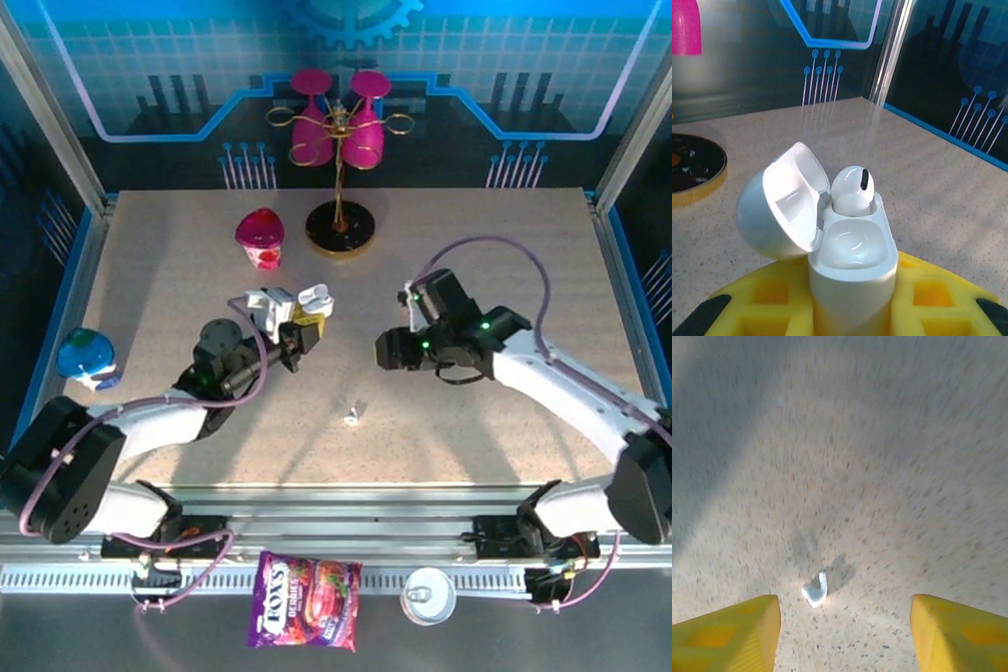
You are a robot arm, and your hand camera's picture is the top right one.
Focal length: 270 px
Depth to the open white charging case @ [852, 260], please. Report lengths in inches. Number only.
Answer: 2.4
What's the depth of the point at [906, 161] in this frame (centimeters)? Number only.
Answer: 54.7
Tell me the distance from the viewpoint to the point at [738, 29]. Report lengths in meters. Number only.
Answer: 0.488
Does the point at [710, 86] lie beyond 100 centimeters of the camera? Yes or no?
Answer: no
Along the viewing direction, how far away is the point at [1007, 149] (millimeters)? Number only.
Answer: 643
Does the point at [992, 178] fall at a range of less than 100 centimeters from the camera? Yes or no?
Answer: yes
